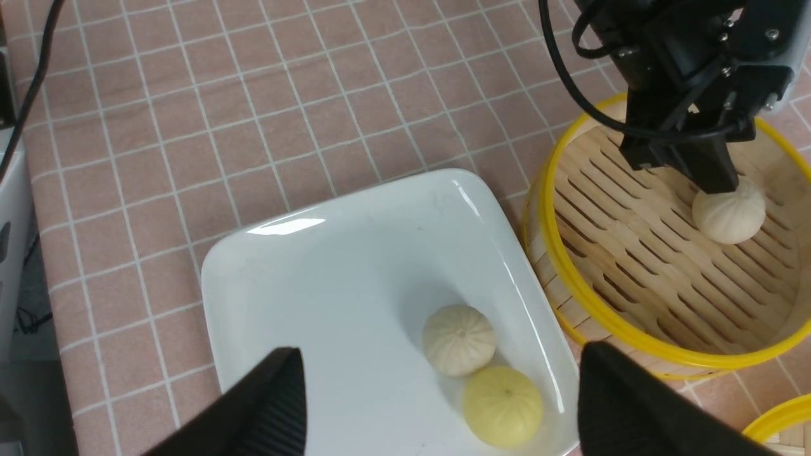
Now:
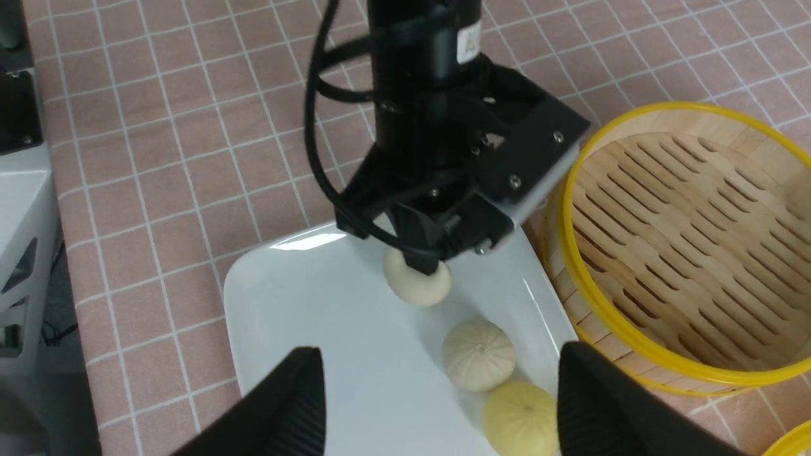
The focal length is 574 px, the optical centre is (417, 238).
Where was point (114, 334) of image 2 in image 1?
[90, 320]
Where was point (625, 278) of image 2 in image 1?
[605, 263]
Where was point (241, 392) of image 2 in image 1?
[219, 380]
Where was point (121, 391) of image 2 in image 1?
[97, 376]
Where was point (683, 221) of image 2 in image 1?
[664, 207]
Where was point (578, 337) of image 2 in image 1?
[558, 321]
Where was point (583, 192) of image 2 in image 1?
[566, 177]
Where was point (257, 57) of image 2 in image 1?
[237, 38]
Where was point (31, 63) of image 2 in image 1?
[5, 42]
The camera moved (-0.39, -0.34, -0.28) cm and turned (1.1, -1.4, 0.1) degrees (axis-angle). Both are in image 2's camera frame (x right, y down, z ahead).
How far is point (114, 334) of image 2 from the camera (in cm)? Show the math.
Same point in image 1: (90, 320)
Lens distortion: small
Corrected for the turn = (90, 320) rotated by (-1.1, 1.4, -0.1) degrees = (108, 331)
Disparity in x = 108 − 114 = -6 px, too small to triangulate
Estimated depth ≈ 43.4 cm
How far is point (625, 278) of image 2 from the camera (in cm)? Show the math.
Same point in image 1: (605, 263)
Lens distortion: small
Corrected for the turn = (605, 263) rotated by (-1.1, 1.4, -0.1) degrees = (621, 274)
Disparity in x = 621 − 625 = -4 px, too small to triangulate
Estimated depth ≈ 44.2 cm
